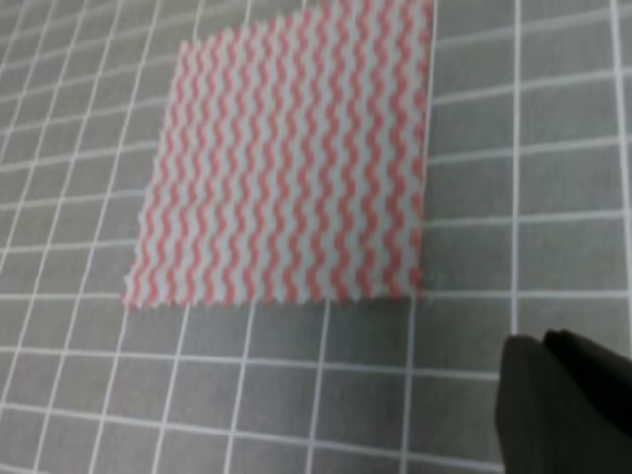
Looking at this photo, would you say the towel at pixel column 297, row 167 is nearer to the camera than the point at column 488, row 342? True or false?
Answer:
False
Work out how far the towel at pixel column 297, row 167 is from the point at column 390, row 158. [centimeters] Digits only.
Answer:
5.9
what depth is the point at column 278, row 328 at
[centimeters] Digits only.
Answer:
32.9
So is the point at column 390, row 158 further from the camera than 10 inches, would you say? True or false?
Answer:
True
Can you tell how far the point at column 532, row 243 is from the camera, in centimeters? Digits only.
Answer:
29.5
